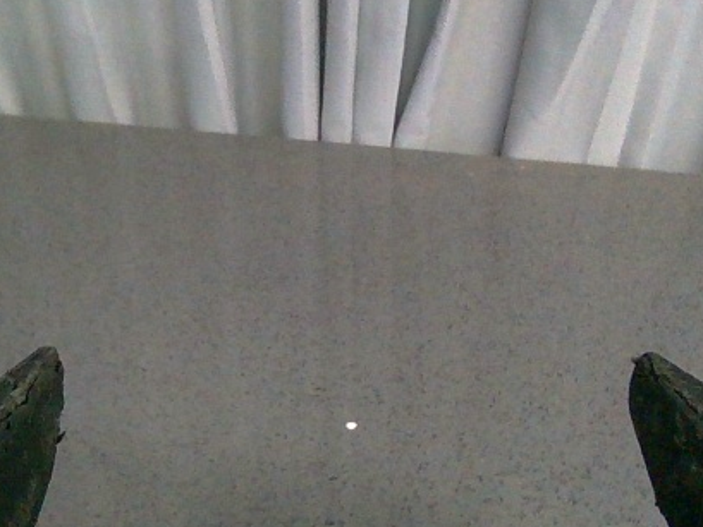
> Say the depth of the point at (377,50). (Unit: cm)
61.0 cm.
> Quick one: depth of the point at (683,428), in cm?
9.1 cm.
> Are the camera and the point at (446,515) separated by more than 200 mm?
Yes.
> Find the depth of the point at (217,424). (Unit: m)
0.392 m.
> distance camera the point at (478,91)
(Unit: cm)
64.5 cm.
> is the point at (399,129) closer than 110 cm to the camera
Yes.
